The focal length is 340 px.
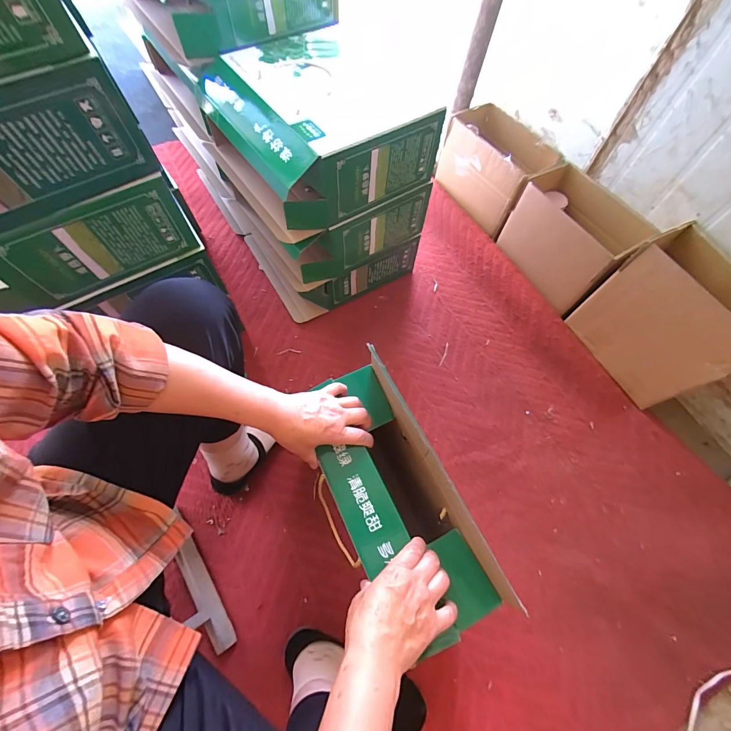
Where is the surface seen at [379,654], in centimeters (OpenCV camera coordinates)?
(1.2, 25.9, 30.7)

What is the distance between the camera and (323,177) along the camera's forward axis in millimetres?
558

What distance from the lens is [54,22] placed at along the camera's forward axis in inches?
13.34

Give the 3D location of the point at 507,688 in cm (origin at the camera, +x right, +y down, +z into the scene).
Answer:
(24.3, 55.3, 58.7)

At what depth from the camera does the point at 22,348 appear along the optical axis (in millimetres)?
259

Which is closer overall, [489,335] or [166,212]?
[166,212]

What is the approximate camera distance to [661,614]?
621 mm

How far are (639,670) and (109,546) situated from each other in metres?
0.842

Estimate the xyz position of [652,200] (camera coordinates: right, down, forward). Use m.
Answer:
(0.604, -0.347, 0.721)

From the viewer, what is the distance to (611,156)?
2.486 feet

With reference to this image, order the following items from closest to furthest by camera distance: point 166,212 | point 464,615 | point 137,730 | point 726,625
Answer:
point 137,730
point 464,615
point 166,212
point 726,625

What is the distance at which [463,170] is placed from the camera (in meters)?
0.935

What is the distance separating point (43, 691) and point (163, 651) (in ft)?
0.513

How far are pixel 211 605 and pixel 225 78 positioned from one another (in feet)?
3.160

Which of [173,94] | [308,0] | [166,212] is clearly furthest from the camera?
[173,94]

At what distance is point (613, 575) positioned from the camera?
2.159 feet

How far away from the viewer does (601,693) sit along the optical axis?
22.76 inches

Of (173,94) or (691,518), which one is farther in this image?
(173,94)

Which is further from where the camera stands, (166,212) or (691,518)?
(691,518)

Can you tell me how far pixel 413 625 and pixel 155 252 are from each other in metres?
0.644

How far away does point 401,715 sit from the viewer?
0.537 meters

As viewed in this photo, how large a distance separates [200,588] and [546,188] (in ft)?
3.855

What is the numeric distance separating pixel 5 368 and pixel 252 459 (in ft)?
1.436
